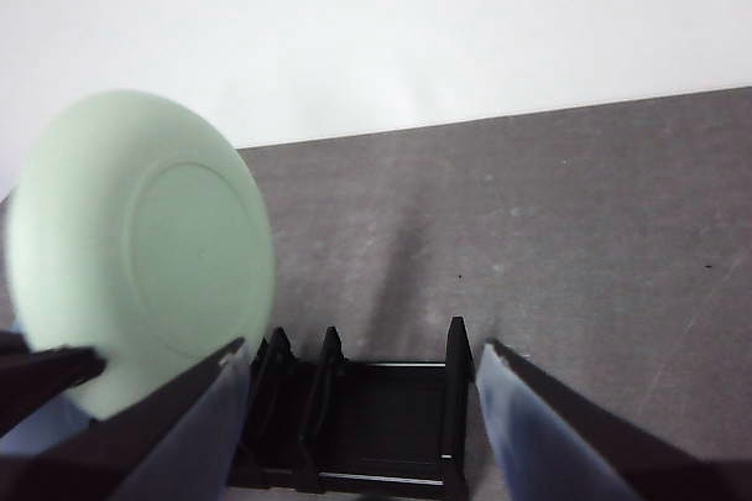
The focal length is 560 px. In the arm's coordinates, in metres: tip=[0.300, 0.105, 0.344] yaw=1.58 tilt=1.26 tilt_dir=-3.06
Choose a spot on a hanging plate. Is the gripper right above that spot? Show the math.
Hanging plate: at (140, 252)
Going straight down, the gripper lands: below the image
Offset right in the image ~ -0.140 m
Offset up in the image ~ 0.143 m
Image right, in the arm's axes = (cos(yaw), sin(yaw)) = (cos(1.58), sin(1.58)) = (-0.009, 1.000)
Image up, in the arm's axes = (-sin(yaw), cos(yaw)) = (-1.000, -0.009)
Move = offset right * image right + offset up * image up = -0.140 * (-0.009, 1.000) + 0.143 * (-1.000, -0.009) = (-0.142, -0.141) m
Target = tip + move = (0.300, 0.105) + (-0.142, -0.141) = (0.158, -0.036) m
Distance to move = sqrt((-0.142)**2 + (-0.141)**2) = 0.200 m
Lined up (within 0.02 m)? 0.200 >= 0.02, so no
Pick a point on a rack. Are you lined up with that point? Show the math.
Rack: at (369, 413)
Going straight down, the gripper lands: below the image
Offset right in the image ~ -0.066 m
Offset up in the image ~ 0.198 m
Image right, in the arm's axes = (cos(yaw), sin(yaw)) = (cos(1.58), sin(1.58)) = (-0.009, 1.000)
Image up, in the arm's axes = (-sin(yaw), cos(yaw)) = (-1.000, -0.009)
Move = offset right * image right + offset up * image up = -0.066 * (-0.009, 1.000) + 0.198 * (-1.000, -0.009) = (-0.197, -0.068) m
Target = tip + move = (0.300, 0.105) + (-0.197, -0.068) = (0.103, 0.037) m
Distance to move = sqrt((-0.197)**2 + (-0.068)**2) = 0.208 m
Lined up (within 0.02 m)? 0.208 >= 0.02, so no
